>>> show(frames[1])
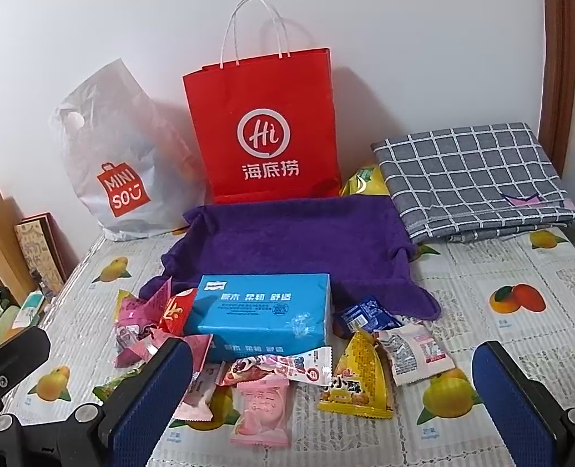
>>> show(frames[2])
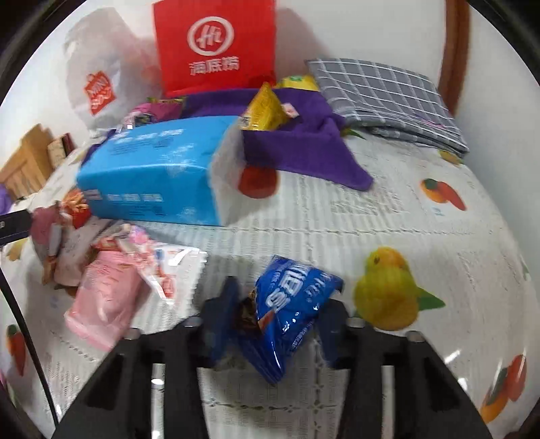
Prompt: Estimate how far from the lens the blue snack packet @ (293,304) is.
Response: Roughly 0.092 m

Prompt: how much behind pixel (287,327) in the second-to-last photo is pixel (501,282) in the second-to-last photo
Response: Roughly 0.062 m

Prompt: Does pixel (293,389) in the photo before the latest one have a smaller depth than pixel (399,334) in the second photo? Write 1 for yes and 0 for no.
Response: 0

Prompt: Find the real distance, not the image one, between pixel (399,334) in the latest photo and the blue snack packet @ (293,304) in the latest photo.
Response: Roughly 0.076 m

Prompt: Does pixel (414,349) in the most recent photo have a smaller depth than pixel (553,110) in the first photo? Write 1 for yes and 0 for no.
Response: 1

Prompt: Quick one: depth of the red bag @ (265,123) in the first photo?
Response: Roughly 0.515 m

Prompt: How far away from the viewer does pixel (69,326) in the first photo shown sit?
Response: Roughly 0.447 m

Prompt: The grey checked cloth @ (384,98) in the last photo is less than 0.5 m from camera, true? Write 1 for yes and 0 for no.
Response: 1

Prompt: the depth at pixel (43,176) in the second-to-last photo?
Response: Roughly 0.746 m

